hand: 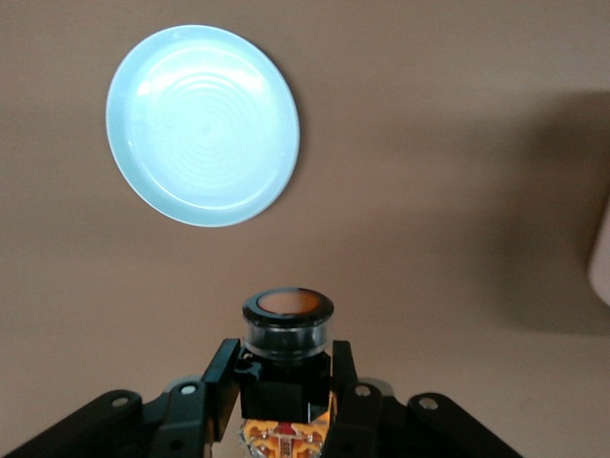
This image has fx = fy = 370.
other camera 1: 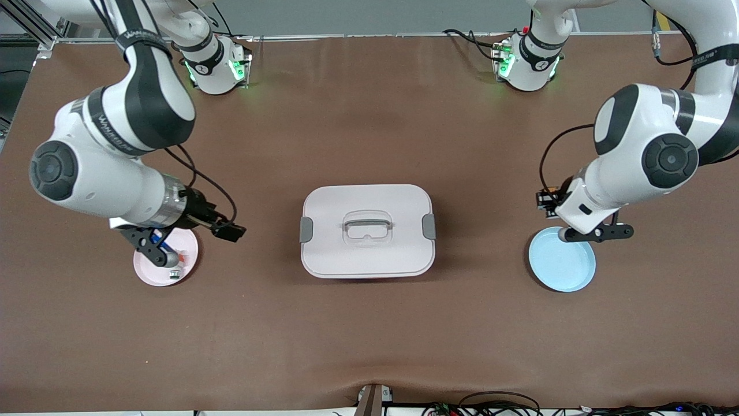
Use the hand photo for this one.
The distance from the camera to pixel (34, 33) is 13.6 inches.
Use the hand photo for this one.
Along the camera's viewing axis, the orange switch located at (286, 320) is 5.0 inches out.
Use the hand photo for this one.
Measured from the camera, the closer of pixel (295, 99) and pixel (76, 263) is pixel (295, 99).
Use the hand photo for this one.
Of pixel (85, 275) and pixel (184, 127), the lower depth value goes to pixel (184, 127).
